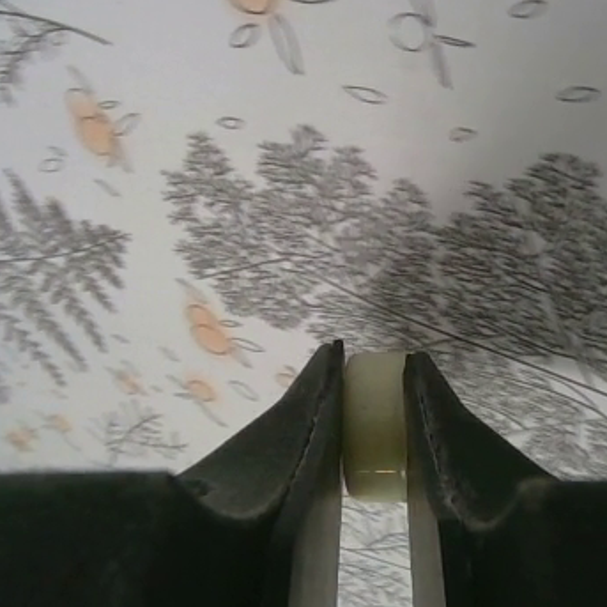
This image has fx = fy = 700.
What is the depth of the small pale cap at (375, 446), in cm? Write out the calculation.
Real size ≈ 2.9 cm
Edge pixels: (375, 353), (375, 501)
Size in the image = 501 - 353 = 148 px
Distance = focal length × real size / size in the image = 700 × 2.9 / 148 = 13.7 cm
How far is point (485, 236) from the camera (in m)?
0.133
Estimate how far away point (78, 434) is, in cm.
25.7
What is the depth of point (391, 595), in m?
0.223
